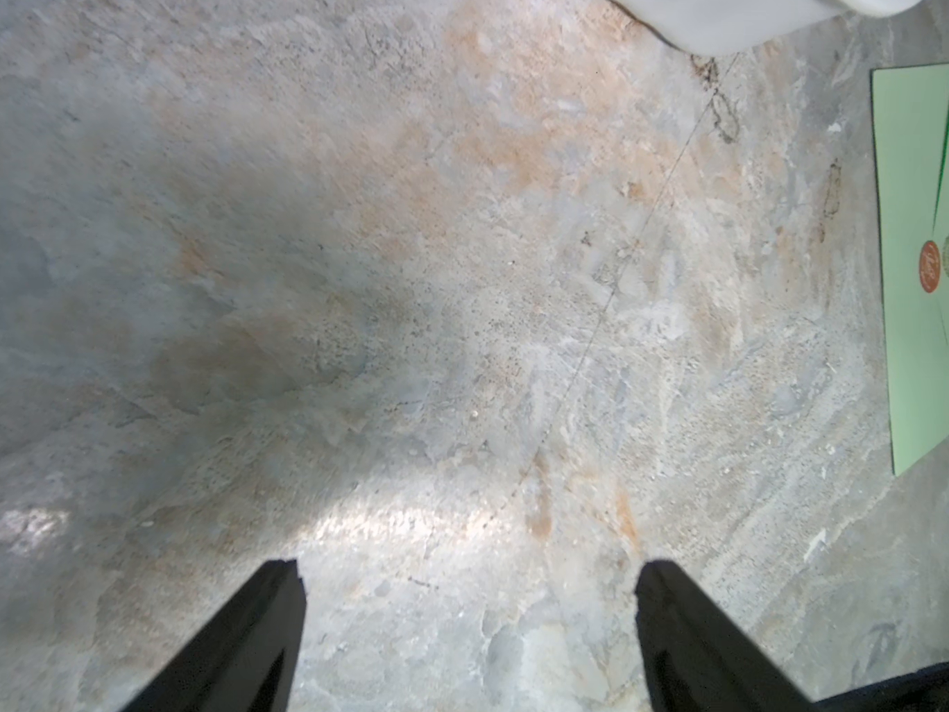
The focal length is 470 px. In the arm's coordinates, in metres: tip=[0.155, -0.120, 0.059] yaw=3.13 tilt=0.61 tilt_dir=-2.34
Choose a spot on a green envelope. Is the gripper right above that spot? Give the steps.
Green envelope: pixel (918, 252)
Spot straight below the gripper: (392, 481)
Gap right in the image ≈ 0.319 m
Gap up in the image ≈ 0.077 m
Image right, in the arm's axes = (cos(yaw), sin(yaw)) = (cos(3.13), sin(3.13)) = (-1.000, 0.012)
Image up, in the arm's axes = (-sin(yaw), cos(yaw)) = (-0.012, -1.000)
Move = gap right * image right + gap up * image up = 0.319 * (-1.000, 0.012) + 0.077 * (-0.012, -1.000) = (-0.320, -0.073) m
New position = tip + move = (0.155, -0.120) + (-0.320, -0.073) = (-0.165, -0.193) m
Length of the move = sqrt((-0.320)^2 + (-0.073)^2) = 0.328 m
Lined up (within 0.02 m)? 0.328 >= 0.02, so no
